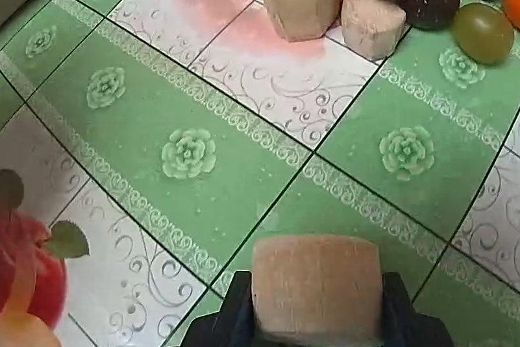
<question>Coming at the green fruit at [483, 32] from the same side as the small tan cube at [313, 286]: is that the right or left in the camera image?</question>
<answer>Left</answer>
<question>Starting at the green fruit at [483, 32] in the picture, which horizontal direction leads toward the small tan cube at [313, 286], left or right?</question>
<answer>Left</answer>
